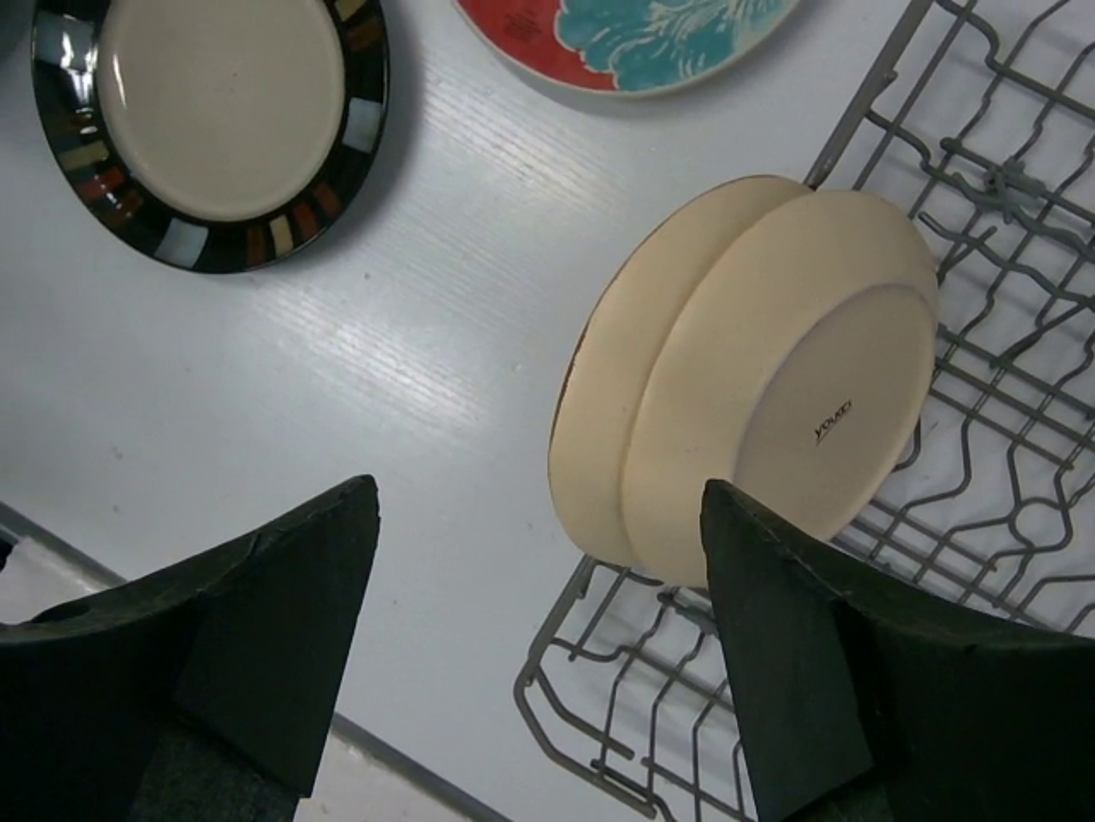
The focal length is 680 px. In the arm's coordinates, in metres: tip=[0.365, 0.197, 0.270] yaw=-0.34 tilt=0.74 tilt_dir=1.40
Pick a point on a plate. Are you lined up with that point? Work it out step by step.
Plate: at (214, 127)
Going straight down, the gripper lands at: (594, 410)
Gap right in the image ~ -0.245 m
Gap up in the image ~ 0.146 m
Image right, in the arm's axes = (cos(yaw), sin(yaw)) = (cos(-0.34), sin(-0.34)) = (0.943, -0.333)
Image up, in the arm's axes = (-sin(yaw), cos(yaw)) = (0.333, 0.943)
Move = gap right * image right + gap up * image up = -0.245 * (0.943, -0.333) + 0.146 * (0.333, 0.943) = (-0.182, 0.219) m
New position = tip + move = (0.365, 0.197) + (-0.182, 0.219) = (0.183, 0.416) m
Length of the move = sqrt((-0.182)**2 + 0.219**2) = 0.285 m
Lined up (within 0.02 m)? 0.285 >= 0.02, so no
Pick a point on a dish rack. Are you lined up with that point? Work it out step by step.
Dish rack: at (982, 518)
Going straight down, the gripper lands at: (594, 410)
Gap right in the image ~ 0.207 m
Gap up in the image ~ -0.078 m
Image right, in the arm's axes = (cos(yaw), sin(yaw)) = (cos(-0.34), sin(-0.34)) = (0.943, -0.333)
Image up, in the arm's axes = (-sin(yaw), cos(yaw)) = (0.333, 0.943)
Move = gap right * image right + gap up * image up = 0.207 * (0.943, -0.333) + (-0.078) * (0.333, 0.943) = (0.169, -0.142) m
New position = tip + move = (0.365, 0.197) + (0.169, -0.142) = (0.534, 0.055) m
Length of the move = sqrt(0.169**2 + (-0.142)**2) = 0.221 m
Lined up (within 0.02 m)? 0.221 >= 0.02, so no
